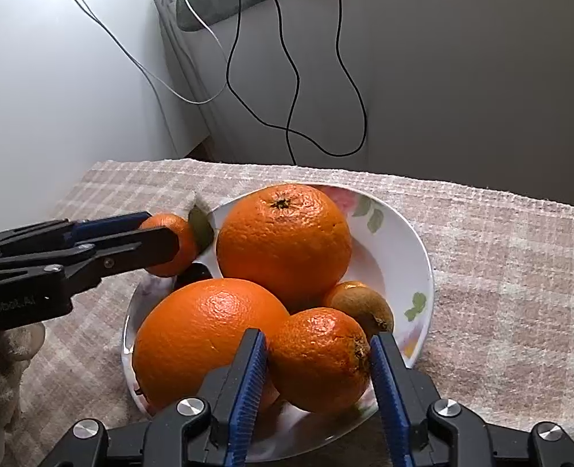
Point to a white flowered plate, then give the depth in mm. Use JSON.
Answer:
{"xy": [419, 262], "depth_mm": 168}

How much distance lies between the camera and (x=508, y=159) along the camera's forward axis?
0.470 metres

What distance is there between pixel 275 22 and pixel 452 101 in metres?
0.301

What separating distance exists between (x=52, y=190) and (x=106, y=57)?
0.837 ft

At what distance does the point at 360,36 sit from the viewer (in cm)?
45.5

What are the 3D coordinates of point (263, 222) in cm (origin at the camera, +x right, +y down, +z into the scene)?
(-1.2, -0.5, 17.5)

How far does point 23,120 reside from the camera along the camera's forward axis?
42.3cm

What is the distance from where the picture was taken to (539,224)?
0.195 m

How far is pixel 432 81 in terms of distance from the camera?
45.5 cm

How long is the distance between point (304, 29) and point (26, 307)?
20.45 inches

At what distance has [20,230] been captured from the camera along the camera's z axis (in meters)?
0.190

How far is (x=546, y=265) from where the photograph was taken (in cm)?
17.2

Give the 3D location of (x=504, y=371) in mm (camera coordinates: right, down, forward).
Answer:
(107, 68, 141)

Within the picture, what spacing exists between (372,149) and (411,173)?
82 mm

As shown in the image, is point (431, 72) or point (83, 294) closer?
point (83, 294)

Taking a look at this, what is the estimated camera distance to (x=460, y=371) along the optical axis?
15.0cm

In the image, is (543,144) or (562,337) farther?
(543,144)

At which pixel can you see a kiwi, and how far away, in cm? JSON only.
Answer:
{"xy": [361, 305], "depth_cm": 14.7}

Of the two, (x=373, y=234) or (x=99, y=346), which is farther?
(x=99, y=346)
